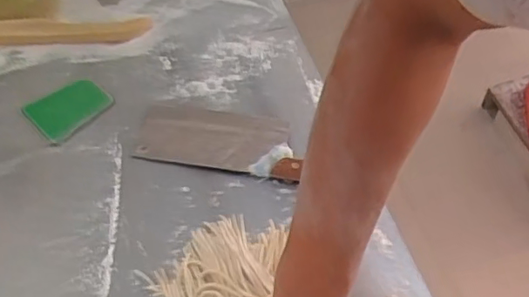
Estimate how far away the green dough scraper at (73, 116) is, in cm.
75.0
